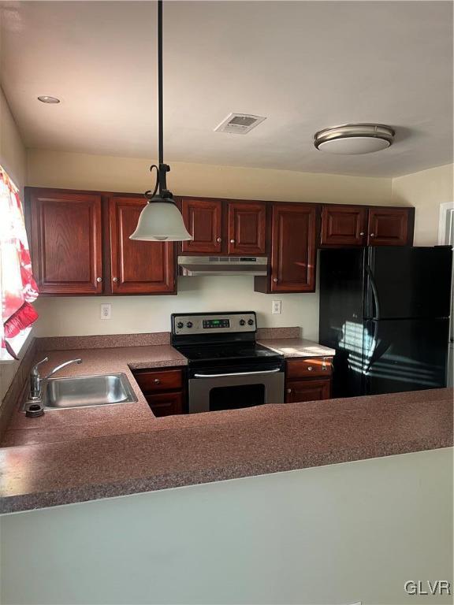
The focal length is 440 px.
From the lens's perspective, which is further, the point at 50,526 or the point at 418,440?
the point at 418,440

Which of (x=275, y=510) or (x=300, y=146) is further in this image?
(x=300, y=146)

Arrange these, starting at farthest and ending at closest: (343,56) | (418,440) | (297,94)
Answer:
(297,94) > (343,56) > (418,440)

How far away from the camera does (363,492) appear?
1244 millimetres

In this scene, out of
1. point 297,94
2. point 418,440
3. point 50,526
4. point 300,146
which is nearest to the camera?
point 50,526

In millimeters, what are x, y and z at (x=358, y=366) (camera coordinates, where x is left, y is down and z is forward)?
(-1024, 501, 3414)

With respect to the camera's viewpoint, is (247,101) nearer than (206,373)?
Yes

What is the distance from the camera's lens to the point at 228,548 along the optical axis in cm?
112

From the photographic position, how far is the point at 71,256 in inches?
120

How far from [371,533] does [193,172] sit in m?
3.00

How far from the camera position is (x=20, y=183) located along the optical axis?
2787 millimetres

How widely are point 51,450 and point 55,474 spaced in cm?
13

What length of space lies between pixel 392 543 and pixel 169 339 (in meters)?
2.54

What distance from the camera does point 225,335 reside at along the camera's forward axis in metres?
3.71

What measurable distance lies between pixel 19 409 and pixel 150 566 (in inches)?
50.2

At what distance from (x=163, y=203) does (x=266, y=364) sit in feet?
6.25

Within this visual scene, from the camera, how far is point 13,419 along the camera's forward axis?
191cm

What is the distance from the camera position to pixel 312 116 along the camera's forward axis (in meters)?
2.38

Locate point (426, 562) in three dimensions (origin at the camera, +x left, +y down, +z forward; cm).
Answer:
(-61, 80, 135)

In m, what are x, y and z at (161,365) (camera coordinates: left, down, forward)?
(0.45, 0.43, 3.02)

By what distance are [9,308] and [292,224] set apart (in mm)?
2244

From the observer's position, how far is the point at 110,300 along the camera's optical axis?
346 cm

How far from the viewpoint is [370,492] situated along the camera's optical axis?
125cm
